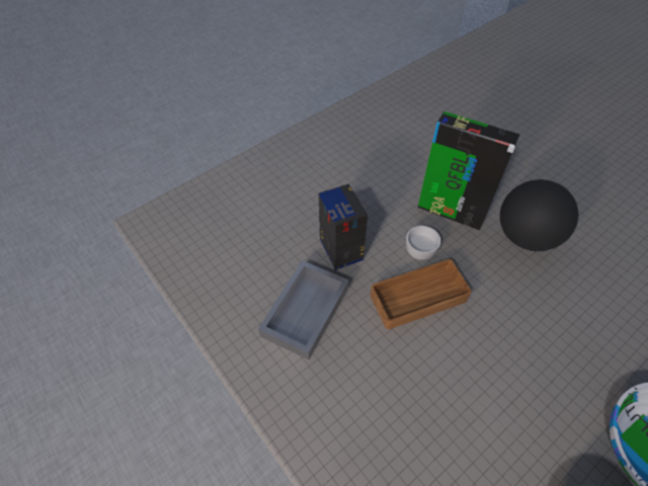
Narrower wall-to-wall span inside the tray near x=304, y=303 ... 3.6 cm
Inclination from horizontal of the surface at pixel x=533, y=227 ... 64°
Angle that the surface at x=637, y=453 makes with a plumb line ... 90°
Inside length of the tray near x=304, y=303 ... 6.4 cm
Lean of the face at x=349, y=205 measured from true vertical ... 90°
